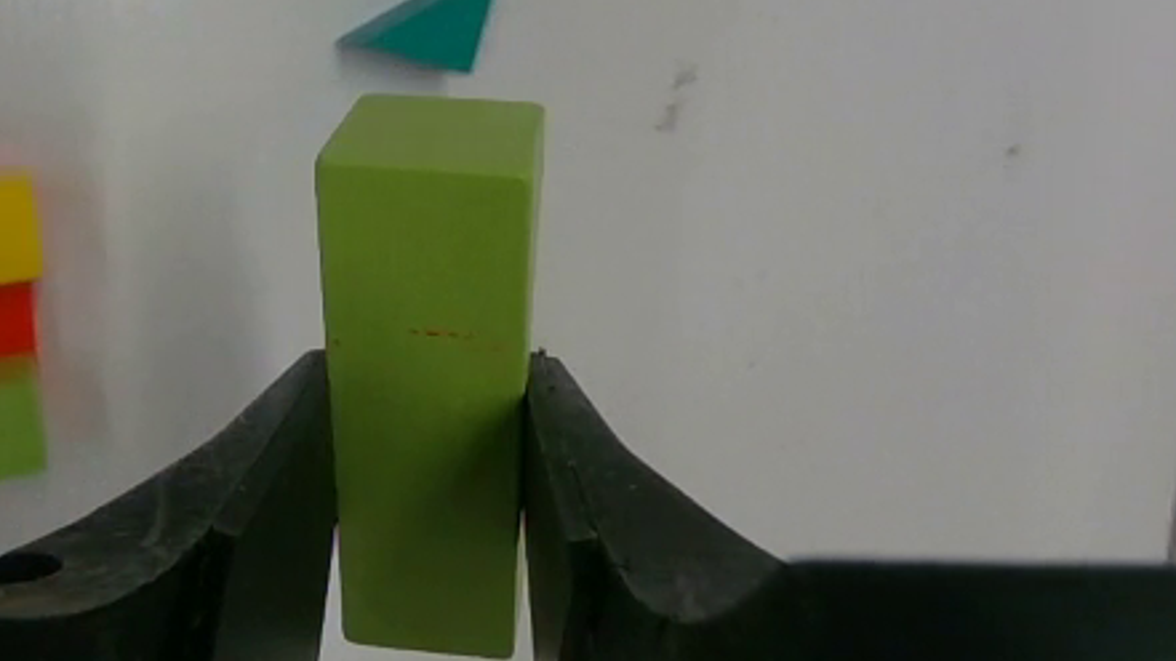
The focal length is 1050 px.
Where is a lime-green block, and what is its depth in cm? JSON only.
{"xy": [428, 182], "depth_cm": 11.4}
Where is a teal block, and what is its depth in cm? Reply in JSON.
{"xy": [433, 30], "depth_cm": 29.3}
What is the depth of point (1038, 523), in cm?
48.5
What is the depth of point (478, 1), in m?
0.30
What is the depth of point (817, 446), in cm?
41.8
